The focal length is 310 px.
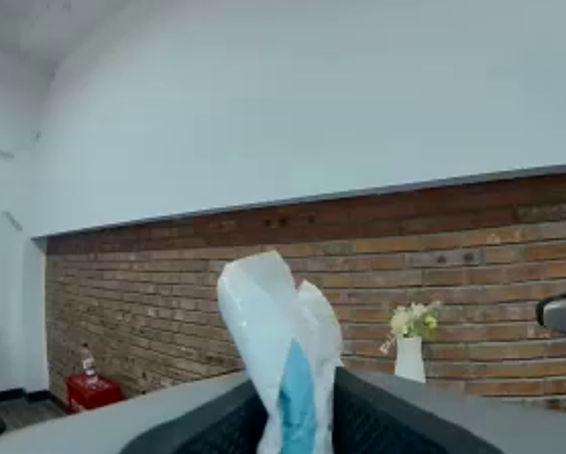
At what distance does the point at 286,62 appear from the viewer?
44.05 inches

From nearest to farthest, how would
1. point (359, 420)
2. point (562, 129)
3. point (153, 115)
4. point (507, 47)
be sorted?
point (359, 420) < point (562, 129) < point (507, 47) < point (153, 115)

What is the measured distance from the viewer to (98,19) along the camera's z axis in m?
2.06

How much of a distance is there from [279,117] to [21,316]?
2.80 meters

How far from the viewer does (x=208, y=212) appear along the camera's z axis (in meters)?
1.27

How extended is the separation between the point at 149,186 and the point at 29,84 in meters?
2.36

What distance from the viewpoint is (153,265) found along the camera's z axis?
1584 mm

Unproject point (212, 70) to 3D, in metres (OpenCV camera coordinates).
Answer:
(-0.331, -0.730, 1.326)

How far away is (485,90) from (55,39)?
3325mm

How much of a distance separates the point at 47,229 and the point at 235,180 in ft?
6.21

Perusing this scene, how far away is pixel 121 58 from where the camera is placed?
1.83 m

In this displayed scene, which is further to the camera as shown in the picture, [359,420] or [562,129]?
[562,129]

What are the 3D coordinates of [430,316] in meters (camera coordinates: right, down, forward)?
(0.429, 0.264, 0.825)

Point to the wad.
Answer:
[284,355]

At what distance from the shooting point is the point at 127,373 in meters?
1.62

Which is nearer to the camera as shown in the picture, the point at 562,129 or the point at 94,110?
the point at 562,129

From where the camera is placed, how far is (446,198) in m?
0.92

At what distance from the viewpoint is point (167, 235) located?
154.9cm
